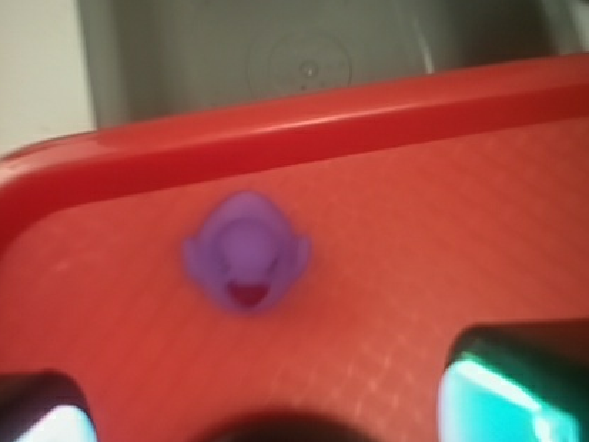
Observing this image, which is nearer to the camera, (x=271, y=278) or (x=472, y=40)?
(x=271, y=278)

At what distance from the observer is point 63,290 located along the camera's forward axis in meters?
0.129

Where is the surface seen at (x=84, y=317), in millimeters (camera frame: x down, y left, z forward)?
(27, 59, 128)

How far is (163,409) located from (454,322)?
0.086 meters

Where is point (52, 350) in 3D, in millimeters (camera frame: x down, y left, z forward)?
(36, 68, 126)

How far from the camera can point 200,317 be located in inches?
5.16

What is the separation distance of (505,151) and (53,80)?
148mm

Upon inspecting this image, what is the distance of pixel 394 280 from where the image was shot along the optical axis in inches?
5.44

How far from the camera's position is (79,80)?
0.498 feet

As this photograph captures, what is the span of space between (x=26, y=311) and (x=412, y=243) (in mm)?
113

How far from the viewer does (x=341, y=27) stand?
0.166 metres

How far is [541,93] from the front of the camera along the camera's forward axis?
0.470 ft

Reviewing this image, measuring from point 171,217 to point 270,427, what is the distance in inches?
2.57

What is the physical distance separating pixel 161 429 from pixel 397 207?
92 millimetres

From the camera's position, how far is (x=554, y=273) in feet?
0.470

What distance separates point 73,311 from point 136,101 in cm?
7.0

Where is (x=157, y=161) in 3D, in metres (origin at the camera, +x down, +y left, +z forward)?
(-0.017, 0.038, 0.131)

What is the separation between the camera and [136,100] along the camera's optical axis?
0.153 meters

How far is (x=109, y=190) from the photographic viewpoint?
5.25 inches
